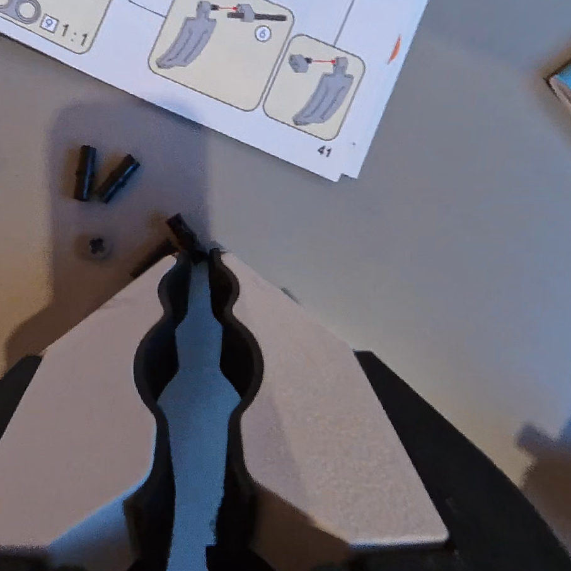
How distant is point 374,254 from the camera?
161 millimetres

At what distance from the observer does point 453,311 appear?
164 mm

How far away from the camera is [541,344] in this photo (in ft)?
0.55

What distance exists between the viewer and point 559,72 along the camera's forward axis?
0.17 m

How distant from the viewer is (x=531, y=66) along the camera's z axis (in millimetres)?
171

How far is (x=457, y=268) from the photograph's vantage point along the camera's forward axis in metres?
0.17

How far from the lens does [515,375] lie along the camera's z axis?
0.17m

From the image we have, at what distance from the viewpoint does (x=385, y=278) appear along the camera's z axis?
0.16 meters

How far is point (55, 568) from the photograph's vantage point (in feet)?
0.18
